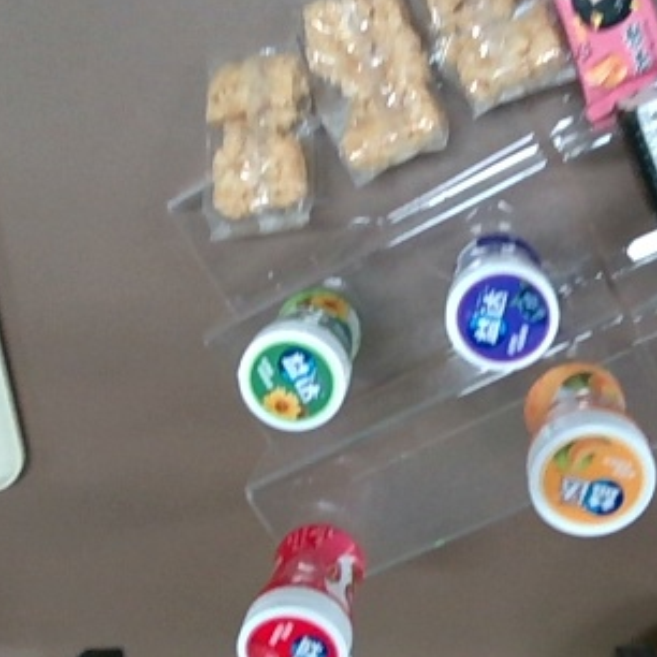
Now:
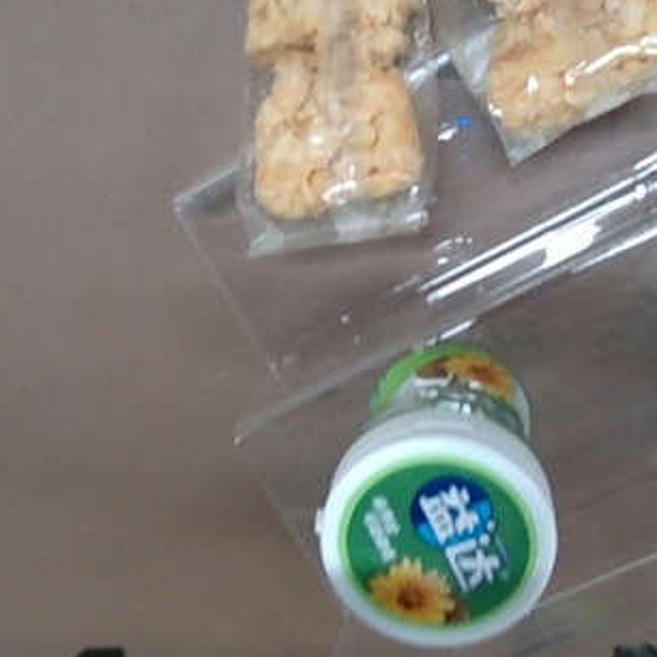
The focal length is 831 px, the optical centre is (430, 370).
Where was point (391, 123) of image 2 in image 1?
[287, 165]
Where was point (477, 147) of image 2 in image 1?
[340, 174]
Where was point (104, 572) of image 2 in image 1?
[128, 435]
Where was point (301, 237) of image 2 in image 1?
[240, 229]
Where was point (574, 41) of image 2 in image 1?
[386, 120]
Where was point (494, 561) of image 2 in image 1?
[317, 388]
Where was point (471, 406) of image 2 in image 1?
[315, 319]
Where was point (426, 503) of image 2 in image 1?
[285, 361]
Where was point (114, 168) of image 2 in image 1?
[130, 183]
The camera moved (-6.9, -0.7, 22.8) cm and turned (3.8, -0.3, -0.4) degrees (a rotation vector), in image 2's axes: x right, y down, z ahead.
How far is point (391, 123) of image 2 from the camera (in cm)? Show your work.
Match in image 1: (287, 165)
Lens distortion: small
Without the rotation = (287, 165) rotated by (-3.8, 0.3, 0.4) degrees = (295, 222)
Parallax in y = 222 - 123 = 99 px
Pixels from centre = 222 - 370 = -148 px
Depth = (focal length * move down - pixels from centre * move ahead) / parallax = (831 * (-0.7) - (-148) * 22.8) / 99 = (-581.7 - (-3374.4)) / 99 = 2792.7 / 99 = 28.2 cm
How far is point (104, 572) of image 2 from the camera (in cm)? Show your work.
Match in image 1: (128, 435)
Lens distortion: small
Without the rotation = (128, 435) rotated by (-3.8, 0.3, 0.4) degrees = (130, 489)
Parallax in y = 489 - 572 = -83 px
Pixels from centre = 489 - 370 = 119 px
Depth = (focal length * move down - pixels from centre * move ahead) / parallax = (831 * (-0.7) - 119 * 22.8) / (-83) = (-581.7 - 2713.2) / (-83) = -3294.9 / (-83) = 39.7 cm
